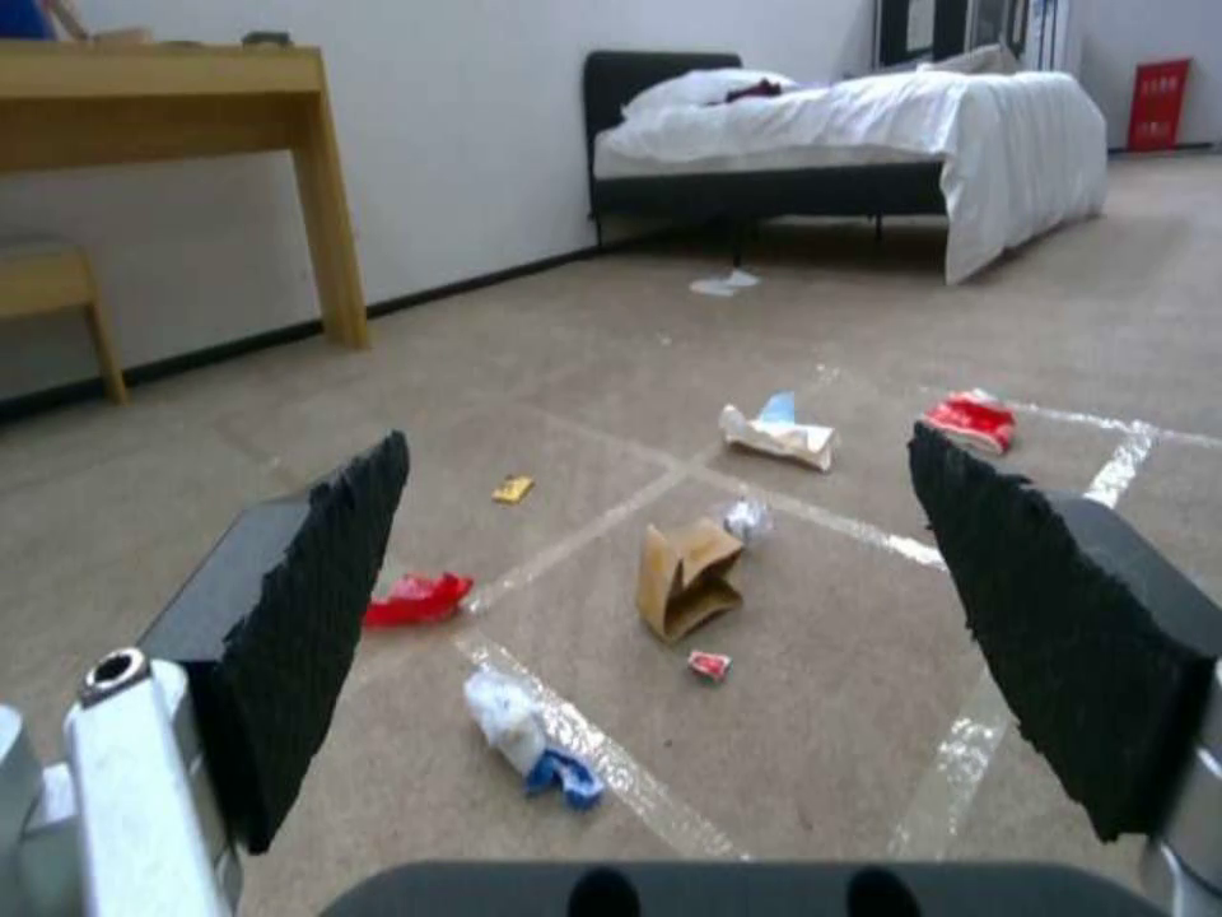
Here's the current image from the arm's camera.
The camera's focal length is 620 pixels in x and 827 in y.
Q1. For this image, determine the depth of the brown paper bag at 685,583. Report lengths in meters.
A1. Estimated at 0.822 meters.

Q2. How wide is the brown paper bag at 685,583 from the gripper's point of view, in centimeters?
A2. Something like 13.3 centimeters.

